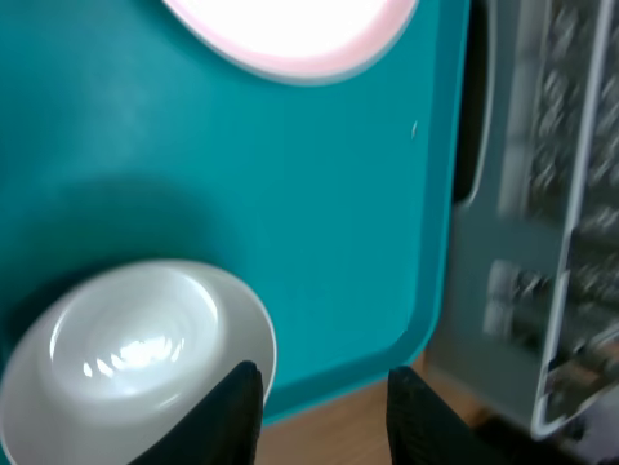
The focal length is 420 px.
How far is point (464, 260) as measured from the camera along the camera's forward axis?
12.79 inches

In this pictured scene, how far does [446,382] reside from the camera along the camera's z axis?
39.7 cm

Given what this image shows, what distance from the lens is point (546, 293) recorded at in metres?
0.276

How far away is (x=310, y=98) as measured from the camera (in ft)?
0.833

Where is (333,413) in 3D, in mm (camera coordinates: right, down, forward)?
(19, 143, 329)

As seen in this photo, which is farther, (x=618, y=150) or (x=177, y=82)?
(x=618, y=150)

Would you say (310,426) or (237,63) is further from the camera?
(310,426)

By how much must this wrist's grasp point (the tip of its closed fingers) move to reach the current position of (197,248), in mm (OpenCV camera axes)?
(-65, -25, 144)

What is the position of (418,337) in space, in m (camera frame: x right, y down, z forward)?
(0.090, 0.087, 0.342)

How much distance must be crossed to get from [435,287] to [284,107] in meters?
0.189

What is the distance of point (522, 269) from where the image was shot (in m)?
0.288

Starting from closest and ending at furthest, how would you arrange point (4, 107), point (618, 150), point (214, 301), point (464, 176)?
1. point (4, 107)
2. point (214, 301)
3. point (464, 176)
4. point (618, 150)

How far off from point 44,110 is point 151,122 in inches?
1.77

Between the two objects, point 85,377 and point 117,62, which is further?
point 85,377

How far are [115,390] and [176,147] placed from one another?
0.444 feet

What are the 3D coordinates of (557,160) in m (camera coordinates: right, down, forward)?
(0.158, -0.045, 0.258)

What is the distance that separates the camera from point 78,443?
0.212 metres

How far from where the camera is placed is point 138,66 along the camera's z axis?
8.01 inches

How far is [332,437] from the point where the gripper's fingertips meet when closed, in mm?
272

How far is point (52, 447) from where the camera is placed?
199 millimetres

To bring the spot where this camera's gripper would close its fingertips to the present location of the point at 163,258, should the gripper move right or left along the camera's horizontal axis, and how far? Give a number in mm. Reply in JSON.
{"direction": "left", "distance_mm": 82}

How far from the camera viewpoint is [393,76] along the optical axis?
282mm

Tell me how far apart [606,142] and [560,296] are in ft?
0.765

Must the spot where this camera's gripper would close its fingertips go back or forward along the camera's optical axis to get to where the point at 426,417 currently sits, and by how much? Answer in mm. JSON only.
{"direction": "back", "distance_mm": 29}

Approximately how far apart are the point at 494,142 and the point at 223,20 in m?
0.196

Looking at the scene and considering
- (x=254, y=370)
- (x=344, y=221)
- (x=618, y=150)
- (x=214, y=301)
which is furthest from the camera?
(x=618, y=150)

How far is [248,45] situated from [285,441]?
0.266 m
